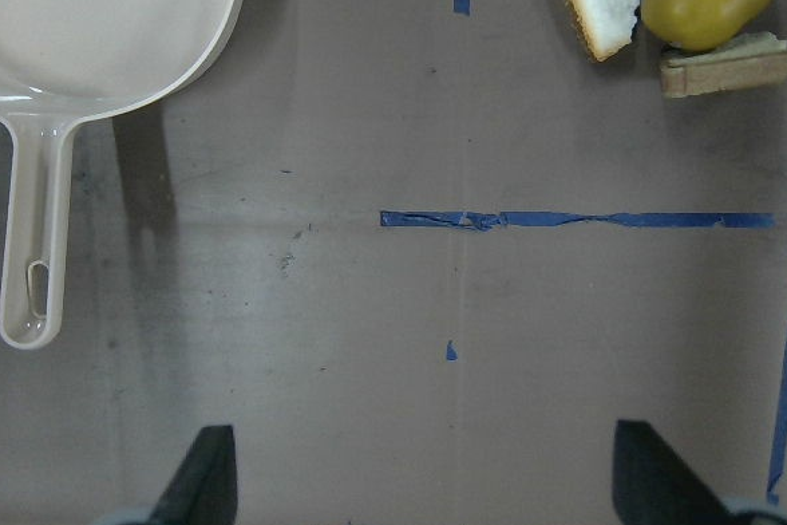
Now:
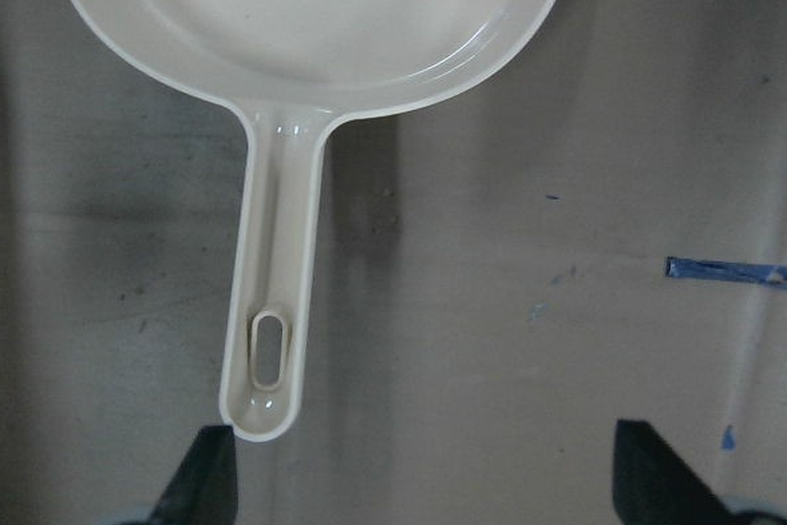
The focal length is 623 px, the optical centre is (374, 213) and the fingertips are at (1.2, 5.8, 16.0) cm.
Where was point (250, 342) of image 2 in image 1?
[28, 283]
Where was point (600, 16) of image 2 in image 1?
[302, 33]
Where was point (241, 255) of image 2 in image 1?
[10, 221]
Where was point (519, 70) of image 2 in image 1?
[247, 77]
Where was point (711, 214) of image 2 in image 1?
[408, 176]
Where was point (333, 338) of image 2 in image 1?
[135, 292]
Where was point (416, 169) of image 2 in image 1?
[181, 158]
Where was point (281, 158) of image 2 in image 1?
[48, 154]
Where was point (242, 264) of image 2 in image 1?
[12, 228]
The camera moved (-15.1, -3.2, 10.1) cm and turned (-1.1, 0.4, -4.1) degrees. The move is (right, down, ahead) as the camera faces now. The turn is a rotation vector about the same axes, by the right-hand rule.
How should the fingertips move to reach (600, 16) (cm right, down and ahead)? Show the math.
In image 1: (302, 33)
Lens distortion: small
Corrected for the turn = (302, 33) rotated by (1.1, -0.4, 4.1) degrees = (311, 15)
Disparity in x = 311 - 600 = -289 px
Pixels from centre = 311 - 374 = -63 px
Depth = (focal length * move right - pixels from centre * move ahead) / disparity = (623 * (-15.1) - (-63) * 10.1) / (-289) = (-9407.3 - (-636.3)) / (-289) = -8771 / (-289) = 30.3 cm
Right of the camera = (x - centre x) * depth / focal length = (600 - 374) * 30.3 / 623 = 11.0 cm
Down from the camera = (y - centre y) * depth / focal length = (16 - 213) * 30.3 / 623 = -9.6 cm
Offset = (right, down, depth) - fingertips = (11.0, -9.6, 30.3) - (1.2, 5.8, 16.0) = (9.8, -15.4, 14.3) cm
Between the fingers? no
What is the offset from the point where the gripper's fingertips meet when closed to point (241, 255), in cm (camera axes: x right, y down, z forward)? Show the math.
In image 1: (10, 221)
Lens distortion: small
Corrected for the turn = (10, 221) rotated by (1.1, -0.4, 4.1) degrees = (5, 183)
Disparity in x = 5 - 241 = -236 px
Pixels from centre = 5 - 374 = -369 px
Depth = (focal length * move right - pixels from centre * move ahead) / disparity = (623 * (-15.1) - (-369) * 10.1) / (-236) = (-9407.3 - (-3726.9)) / (-236) = -5680.4 / (-236) = 24.1 cm
Right of the camera = (x - centre x) * depth / focal length = (241 - 374) * 24.1 / 623 = -5.1 cm
Down from the camera = (y - centre y) * depth / focal length = (255 - 213) * 24.1 / 623 = 1.6 cm
Offset = (right, down, depth) - fingertips = (-5.1, 1.6, 24.1) - (1.2, 5.8, 16.0) = (-6.3, -4.2, 8.1) cm
Between the fingers? no
